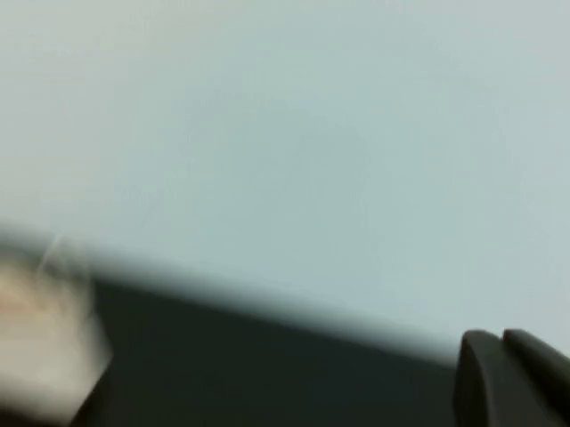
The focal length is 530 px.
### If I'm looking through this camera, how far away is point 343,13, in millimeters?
~505 millimetres

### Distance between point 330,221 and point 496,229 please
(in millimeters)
~173 millimetres

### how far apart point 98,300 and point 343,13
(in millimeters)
~360 millimetres

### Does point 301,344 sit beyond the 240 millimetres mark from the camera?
yes

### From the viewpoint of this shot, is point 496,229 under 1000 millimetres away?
yes

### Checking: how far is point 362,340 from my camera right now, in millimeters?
~584 millimetres

